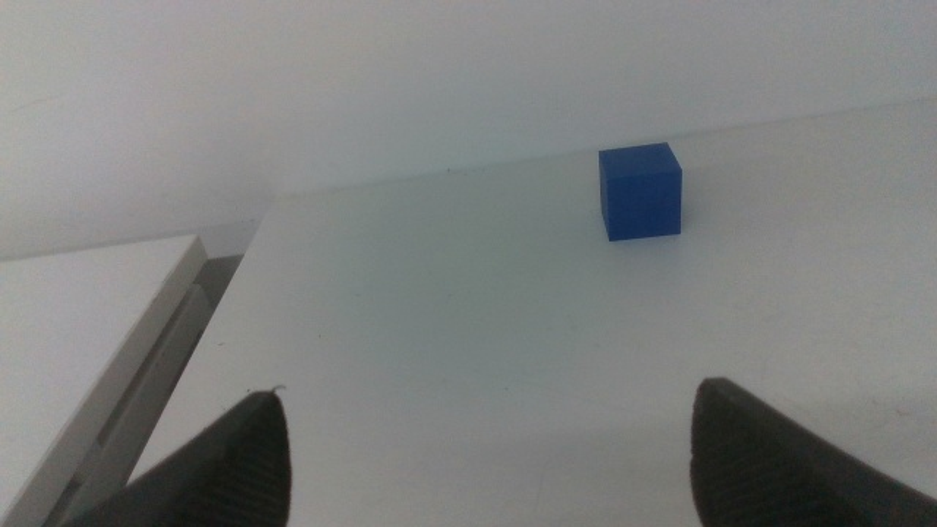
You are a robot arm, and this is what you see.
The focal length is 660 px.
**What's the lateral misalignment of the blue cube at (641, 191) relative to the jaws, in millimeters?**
Right 113 mm.

